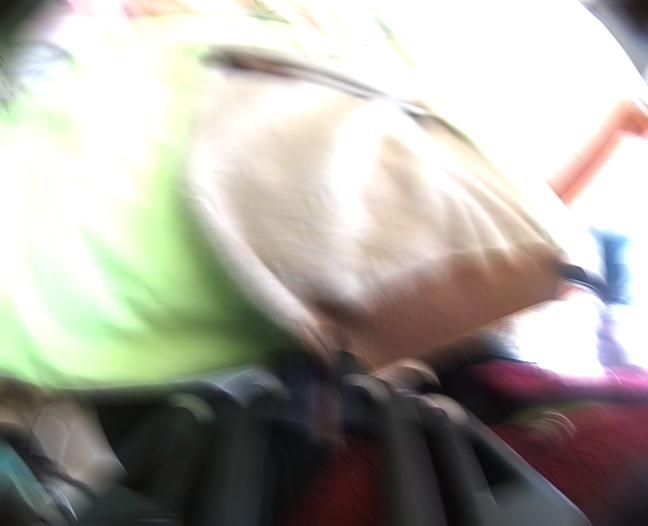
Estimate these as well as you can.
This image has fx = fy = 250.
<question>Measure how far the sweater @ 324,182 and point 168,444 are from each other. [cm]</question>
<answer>15.1</answer>
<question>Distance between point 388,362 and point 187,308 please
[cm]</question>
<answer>10.9</answer>
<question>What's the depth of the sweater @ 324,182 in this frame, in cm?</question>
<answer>14.8</answer>
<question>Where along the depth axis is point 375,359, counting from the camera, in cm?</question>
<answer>13.0</answer>
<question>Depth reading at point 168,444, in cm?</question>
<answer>4.9</answer>
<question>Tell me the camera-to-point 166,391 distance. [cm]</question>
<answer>9.6</answer>
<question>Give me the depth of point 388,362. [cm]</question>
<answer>13.1</answer>
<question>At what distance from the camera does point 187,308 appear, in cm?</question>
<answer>10.1</answer>
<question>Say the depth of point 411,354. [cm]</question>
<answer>13.9</answer>
